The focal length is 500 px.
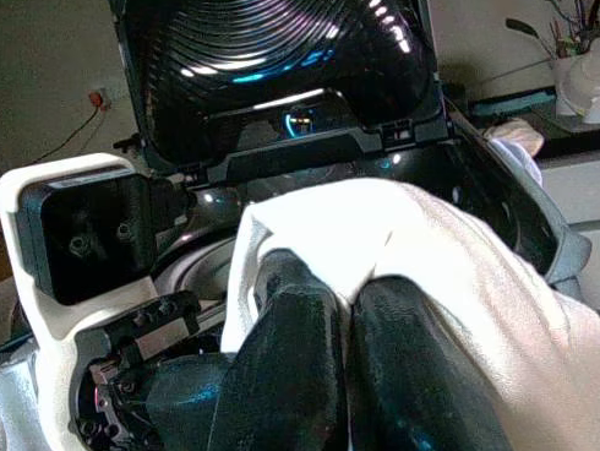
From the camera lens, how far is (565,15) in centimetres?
103.5

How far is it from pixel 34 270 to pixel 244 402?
0.12 metres

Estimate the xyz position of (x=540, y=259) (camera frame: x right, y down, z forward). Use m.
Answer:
(0.197, 0.027, 0.406)

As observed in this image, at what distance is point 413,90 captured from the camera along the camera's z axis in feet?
2.22

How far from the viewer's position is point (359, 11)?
0.63 m

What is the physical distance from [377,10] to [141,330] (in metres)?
0.57

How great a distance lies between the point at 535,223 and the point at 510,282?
37.5 centimetres

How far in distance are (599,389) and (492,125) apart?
888 mm

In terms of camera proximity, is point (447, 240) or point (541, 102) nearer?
point (447, 240)

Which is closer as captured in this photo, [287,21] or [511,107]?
[287,21]

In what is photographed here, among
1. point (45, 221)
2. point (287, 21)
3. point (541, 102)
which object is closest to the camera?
point (45, 221)

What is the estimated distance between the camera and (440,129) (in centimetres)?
67.9

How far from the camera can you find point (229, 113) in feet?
2.34

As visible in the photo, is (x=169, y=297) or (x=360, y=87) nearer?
(x=169, y=297)

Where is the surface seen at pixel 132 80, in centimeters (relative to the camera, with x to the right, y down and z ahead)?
(-23.7, -20.5, 69.5)

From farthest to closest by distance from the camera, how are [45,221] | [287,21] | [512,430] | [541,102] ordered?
[541,102] → [287,21] → [45,221] → [512,430]

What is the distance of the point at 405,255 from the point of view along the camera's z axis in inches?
3.34

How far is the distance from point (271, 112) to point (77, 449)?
0.60 meters

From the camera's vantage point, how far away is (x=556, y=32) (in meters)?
1.05

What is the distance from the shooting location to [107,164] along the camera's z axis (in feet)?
0.58

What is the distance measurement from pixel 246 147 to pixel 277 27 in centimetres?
17.7

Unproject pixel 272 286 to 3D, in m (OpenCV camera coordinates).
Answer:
(-0.005, 0.011, 0.092)

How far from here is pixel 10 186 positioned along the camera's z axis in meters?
0.15
